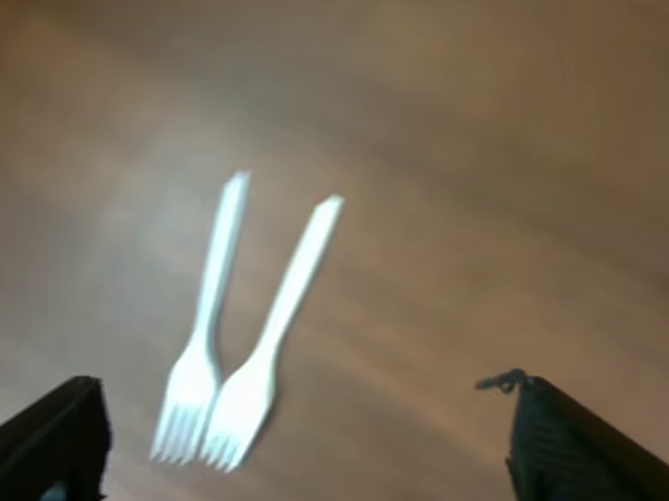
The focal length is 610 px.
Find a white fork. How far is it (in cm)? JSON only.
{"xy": [191, 393], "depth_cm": 35.4}
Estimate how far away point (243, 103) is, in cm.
39.8
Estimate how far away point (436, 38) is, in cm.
40.5
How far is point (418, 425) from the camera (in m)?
0.347
